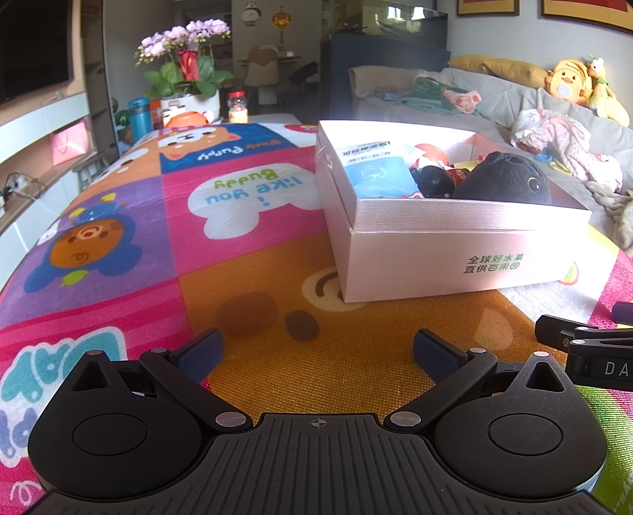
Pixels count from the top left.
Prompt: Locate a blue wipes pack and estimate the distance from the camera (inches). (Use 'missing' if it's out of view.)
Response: (x=376, y=174), 8.5 inches

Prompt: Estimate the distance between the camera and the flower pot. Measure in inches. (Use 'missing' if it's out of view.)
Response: 36.9

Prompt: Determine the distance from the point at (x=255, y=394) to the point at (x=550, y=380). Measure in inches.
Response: 4.9

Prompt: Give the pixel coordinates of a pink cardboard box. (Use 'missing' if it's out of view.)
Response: (x=455, y=254)

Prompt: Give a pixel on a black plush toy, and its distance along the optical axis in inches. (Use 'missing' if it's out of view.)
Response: (x=503, y=178), 6.2 inches

